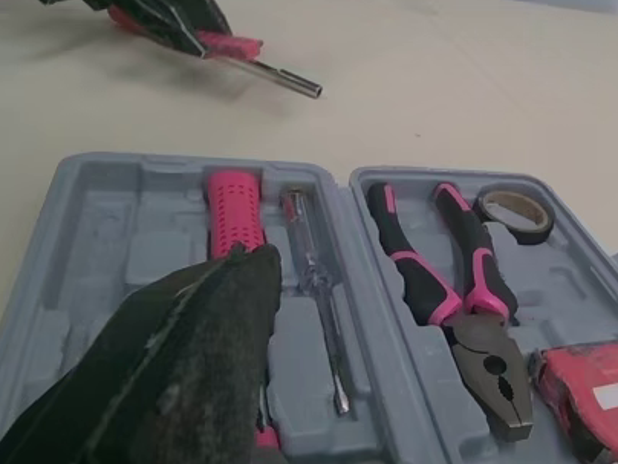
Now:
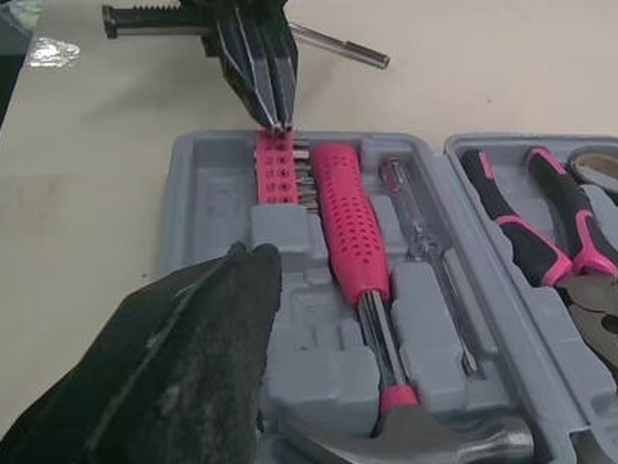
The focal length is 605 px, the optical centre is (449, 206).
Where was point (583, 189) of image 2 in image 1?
[486, 226]
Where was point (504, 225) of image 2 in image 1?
[398, 261]
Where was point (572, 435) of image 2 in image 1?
out of view
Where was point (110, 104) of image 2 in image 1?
[5, 121]
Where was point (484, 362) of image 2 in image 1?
[357, 402]
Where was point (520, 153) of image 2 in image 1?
[429, 188]
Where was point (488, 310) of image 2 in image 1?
[367, 348]
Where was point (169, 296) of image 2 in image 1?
on the gripper
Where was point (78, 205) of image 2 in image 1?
out of view
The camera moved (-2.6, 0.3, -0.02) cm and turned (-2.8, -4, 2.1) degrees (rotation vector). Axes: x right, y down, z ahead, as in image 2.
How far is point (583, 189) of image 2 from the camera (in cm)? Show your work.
Same point in image 1: (486, 226)
Lens distortion: small
Without the rotation = (486, 226) rotated by (2.8, 4, -2.1) degrees = (529, 194)
Parallax in x = 529 - 583 = -54 px
Pixels from centre = 529 - 449 = 80 px
Depth = (focal length · move right - pixels from centre · move ahead) / parallax = (605 · (-2.6) - 80 · (-0.02)) / (-54) = (-1573 - (-1.6)) / (-54) = -1571.4 / (-54) = 29.1 cm
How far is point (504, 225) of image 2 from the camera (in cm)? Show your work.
Same point in image 1: (398, 261)
Lens distortion: small
Without the rotation = (398, 261) rotated by (2.8, 4, -2.1) degrees = (442, 232)
Parallax in x = 442 - 504 = -62 px
Pixels from centre = 442 - 449 = -7 px
Depth = (focal length · move right - pixels from centre · move ahead) / parallax = (605 · (-2.6) - (-7) · (-0.02)) / (-62) = (-1573 - 0.14) / (-62) = -1573.14 / (-62) = 25.4 cm
